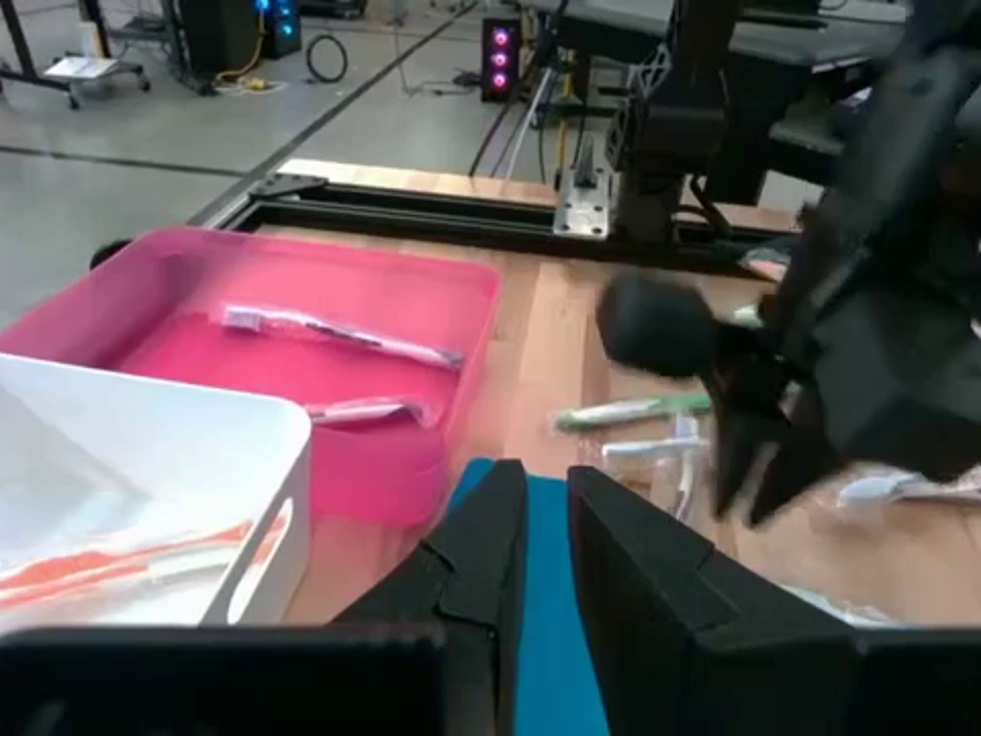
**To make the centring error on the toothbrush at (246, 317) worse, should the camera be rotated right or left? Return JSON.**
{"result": "right"}

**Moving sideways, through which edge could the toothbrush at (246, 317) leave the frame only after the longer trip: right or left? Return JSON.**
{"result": "right"}

